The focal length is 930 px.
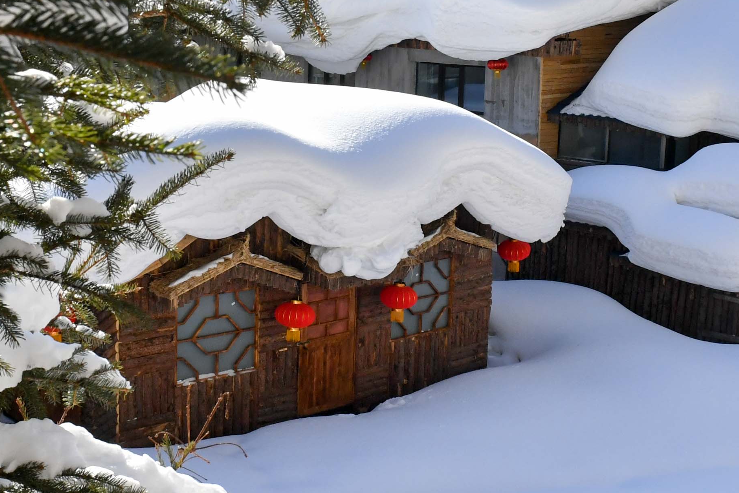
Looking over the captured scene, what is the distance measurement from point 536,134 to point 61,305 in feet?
43.6

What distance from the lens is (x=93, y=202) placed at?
2590 millimetres

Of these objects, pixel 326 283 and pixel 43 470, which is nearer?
pixel 43 470

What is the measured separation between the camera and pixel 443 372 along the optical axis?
1129 centimetres

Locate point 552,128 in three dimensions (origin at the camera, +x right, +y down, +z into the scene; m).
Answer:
(3.15, -2.06, 16.15)

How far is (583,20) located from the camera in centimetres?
1532

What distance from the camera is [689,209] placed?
1328cm

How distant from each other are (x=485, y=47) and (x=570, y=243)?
11.6 ft

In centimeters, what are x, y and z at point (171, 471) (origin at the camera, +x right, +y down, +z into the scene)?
(-72, 81, 339)

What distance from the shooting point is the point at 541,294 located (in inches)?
533

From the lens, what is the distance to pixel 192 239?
8.88 meters

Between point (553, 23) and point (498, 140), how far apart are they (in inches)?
218

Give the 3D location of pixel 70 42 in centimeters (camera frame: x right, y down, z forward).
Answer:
(-42, -29, 128)

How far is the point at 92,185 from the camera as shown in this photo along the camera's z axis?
763cm

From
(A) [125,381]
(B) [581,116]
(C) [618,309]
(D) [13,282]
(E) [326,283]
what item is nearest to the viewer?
(D) [13,282]

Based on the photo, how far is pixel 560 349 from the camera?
39.2 ft

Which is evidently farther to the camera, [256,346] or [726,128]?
[726,128]

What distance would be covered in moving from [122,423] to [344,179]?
3139 mm

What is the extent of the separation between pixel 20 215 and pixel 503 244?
9249 millimetres

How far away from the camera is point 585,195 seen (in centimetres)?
1409

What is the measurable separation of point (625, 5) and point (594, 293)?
546 centimetres

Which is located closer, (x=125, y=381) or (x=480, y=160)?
(x=125, y=381)

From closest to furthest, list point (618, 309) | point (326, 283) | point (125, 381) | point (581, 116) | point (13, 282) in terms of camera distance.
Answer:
1. point (13, 282)
2. point (125, 381)
3. point (326, 283)
4. point (618, 309)
5. point (581, 116)
